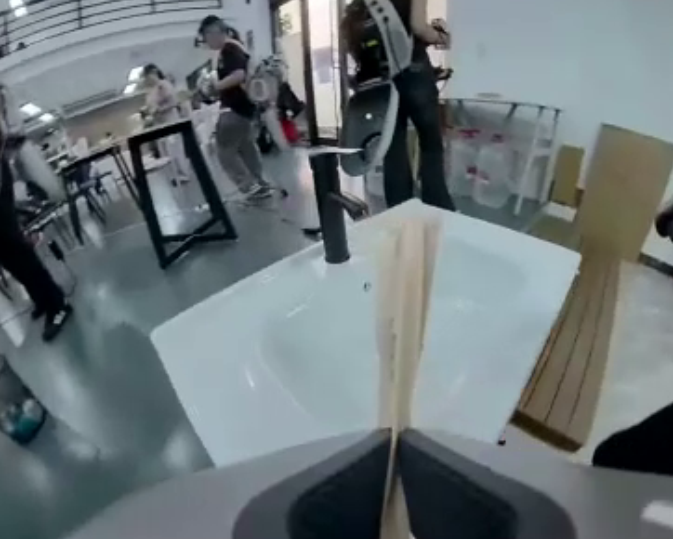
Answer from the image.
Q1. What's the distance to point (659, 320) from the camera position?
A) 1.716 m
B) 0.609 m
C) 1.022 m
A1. C

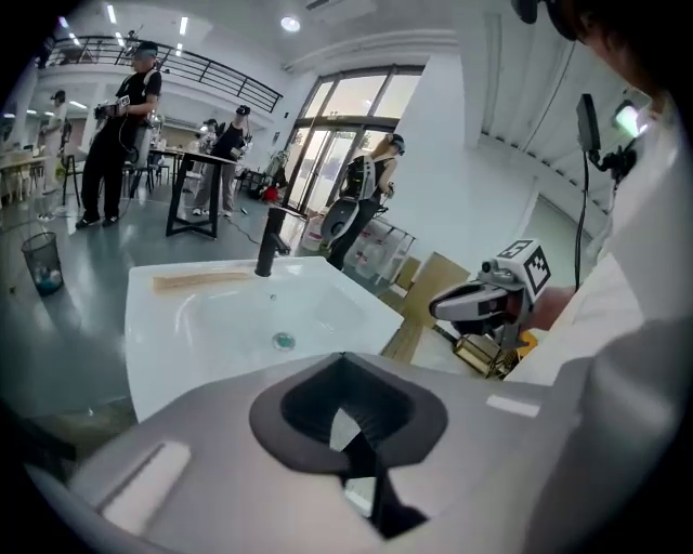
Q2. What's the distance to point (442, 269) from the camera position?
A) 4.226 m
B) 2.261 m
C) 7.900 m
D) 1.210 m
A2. B

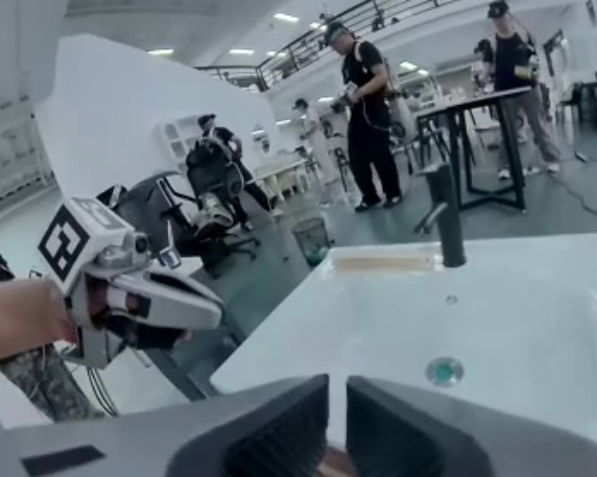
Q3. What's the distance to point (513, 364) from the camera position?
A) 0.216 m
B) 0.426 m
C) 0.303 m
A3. A

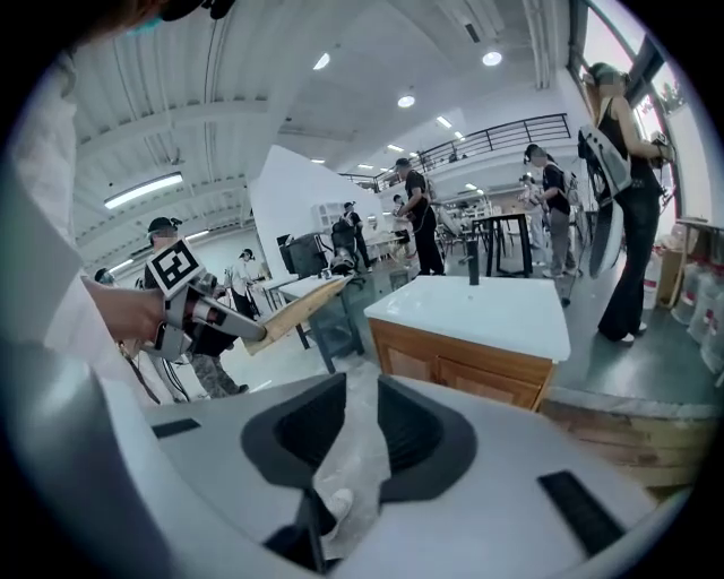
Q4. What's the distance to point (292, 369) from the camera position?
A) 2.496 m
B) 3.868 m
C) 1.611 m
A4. C

